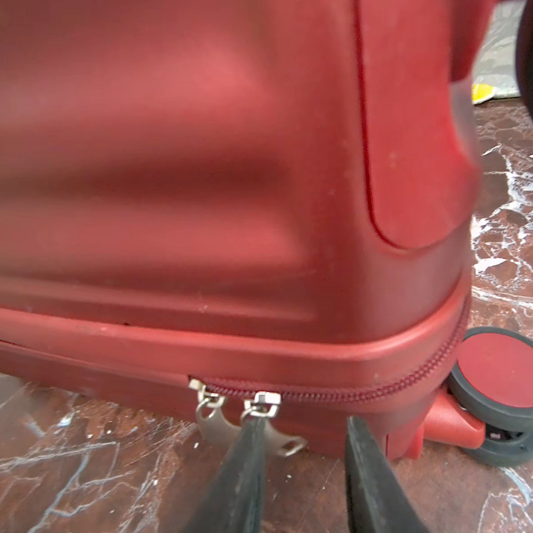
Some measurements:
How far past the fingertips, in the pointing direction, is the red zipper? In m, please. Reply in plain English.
Approximately 0.014 metres.

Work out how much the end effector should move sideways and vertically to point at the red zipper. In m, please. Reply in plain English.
Move 0.025 metres to the left and 0.003 metres up to align with the red zipper.

